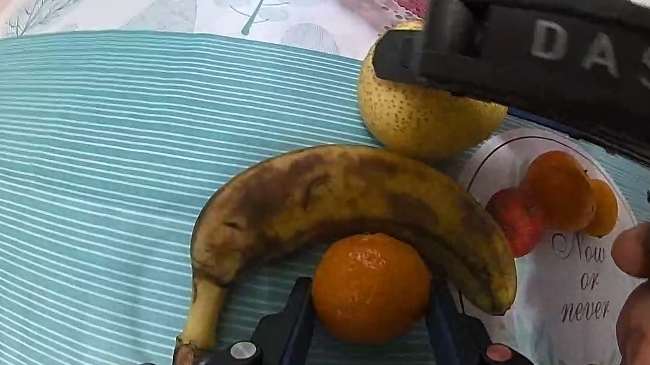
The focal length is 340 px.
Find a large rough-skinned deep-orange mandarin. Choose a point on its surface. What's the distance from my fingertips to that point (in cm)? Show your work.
Where the fingertips would meet: pixel (364, 291), depth: about 13.1 cm
Large rough-skinned deep-orange mandarin: pixel (372, 283), depth: about 10.4 cm
Forward = object depth - fingertip depth = 10.4 - 13.1 = -2.7 cm
Right of the fingertips: about 0.2 cm
Down from the fingertips: about -1.0 cm
Distance = sqrt(forward^2 + right^2 + down^2) = sqrt((-2.7)^2 + 0.2^2 + (-1.0)^2) = 2.9 cm
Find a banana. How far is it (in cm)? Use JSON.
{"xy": [332, 191], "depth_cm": 11.7}
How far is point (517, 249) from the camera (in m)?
0.144
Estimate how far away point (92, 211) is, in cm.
11.2
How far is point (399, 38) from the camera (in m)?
0.106
